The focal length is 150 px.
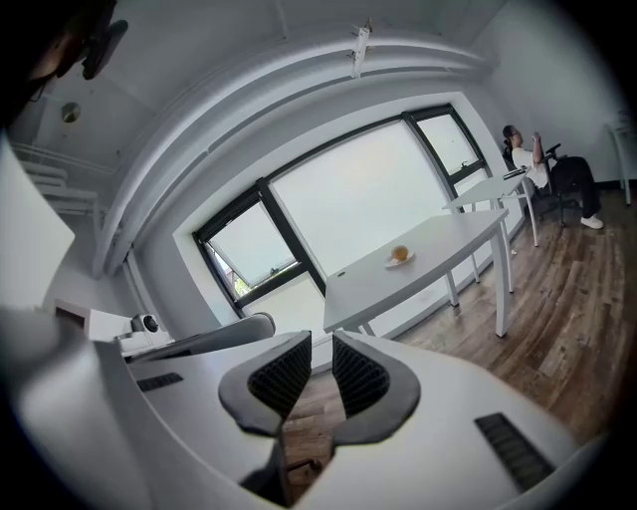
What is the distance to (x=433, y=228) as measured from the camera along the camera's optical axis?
0.730 m

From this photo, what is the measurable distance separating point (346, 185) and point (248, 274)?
1.420 meters

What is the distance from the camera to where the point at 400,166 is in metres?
1.268

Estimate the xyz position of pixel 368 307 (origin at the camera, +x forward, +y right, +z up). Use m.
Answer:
(0.440, 0.149, -0.163)

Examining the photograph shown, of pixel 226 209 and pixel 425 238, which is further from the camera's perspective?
pixel 226 209

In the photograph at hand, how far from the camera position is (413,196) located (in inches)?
51.30

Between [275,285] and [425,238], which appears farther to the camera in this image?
[275,285]

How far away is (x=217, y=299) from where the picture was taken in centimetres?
122.9

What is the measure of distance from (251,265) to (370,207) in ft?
4.539

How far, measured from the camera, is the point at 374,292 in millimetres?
506

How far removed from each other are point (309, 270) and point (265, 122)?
1.256 meters

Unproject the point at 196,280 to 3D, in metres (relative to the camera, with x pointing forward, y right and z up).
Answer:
(1.098, -1.090, -0.226)

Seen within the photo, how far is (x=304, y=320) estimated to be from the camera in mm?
1444

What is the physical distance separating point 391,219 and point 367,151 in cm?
70.2

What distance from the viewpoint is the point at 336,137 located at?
3.876ft

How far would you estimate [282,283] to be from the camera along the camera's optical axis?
1347mm

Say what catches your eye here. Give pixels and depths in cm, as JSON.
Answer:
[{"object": "plate", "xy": [389, 262], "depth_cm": 67.1}]
